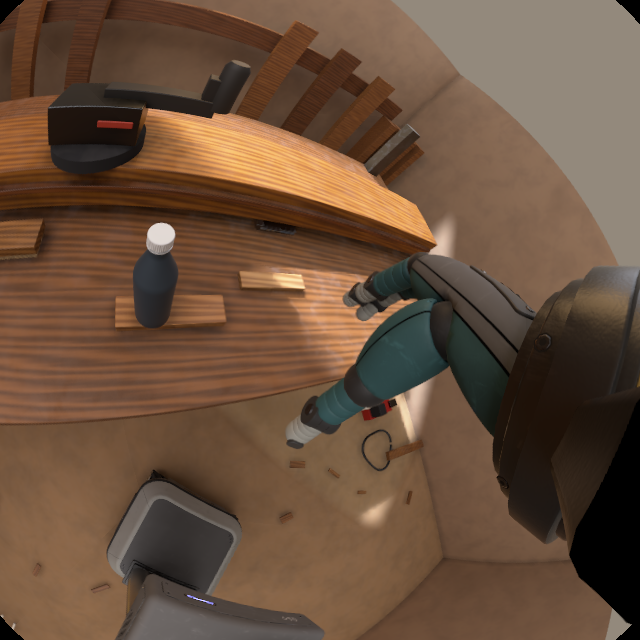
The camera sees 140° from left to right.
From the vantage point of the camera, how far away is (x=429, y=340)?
72 mm

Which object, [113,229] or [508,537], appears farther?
[508,537]

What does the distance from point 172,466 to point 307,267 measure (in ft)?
3.249

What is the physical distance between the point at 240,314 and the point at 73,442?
3.339 feet

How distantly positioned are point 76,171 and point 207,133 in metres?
0.287

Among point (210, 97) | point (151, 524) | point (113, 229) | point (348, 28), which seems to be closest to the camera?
point (210, 97)

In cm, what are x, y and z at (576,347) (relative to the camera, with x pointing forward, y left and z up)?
(2.6, -3.9, -0.4)

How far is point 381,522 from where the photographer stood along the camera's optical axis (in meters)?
1.304

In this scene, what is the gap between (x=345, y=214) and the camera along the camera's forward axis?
23.48 inches

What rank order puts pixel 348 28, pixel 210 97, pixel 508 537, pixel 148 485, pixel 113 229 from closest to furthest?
pixel 210 97 < pixel 113 229 < pixel 148 485 < pixel 348 28 < pixel 508 537

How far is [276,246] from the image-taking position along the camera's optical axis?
1.831 feet

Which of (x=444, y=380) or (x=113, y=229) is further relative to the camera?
(x=444, y=380)

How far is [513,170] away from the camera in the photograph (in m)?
1.109

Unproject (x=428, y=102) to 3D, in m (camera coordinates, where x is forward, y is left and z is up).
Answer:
(1.455, -0.862, 1.728)

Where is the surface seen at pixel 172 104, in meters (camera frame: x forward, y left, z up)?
(0.260, 0.225, 0.329)

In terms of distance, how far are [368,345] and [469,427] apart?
1.809 metres

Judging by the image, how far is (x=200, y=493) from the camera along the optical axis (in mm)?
883

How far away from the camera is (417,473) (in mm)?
1641

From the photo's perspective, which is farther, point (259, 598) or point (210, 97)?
point (259, 598)

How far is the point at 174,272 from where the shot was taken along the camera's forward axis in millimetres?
256

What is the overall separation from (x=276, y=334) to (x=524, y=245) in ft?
4.893

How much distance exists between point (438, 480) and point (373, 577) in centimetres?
87.0

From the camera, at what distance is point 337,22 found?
0.804 m
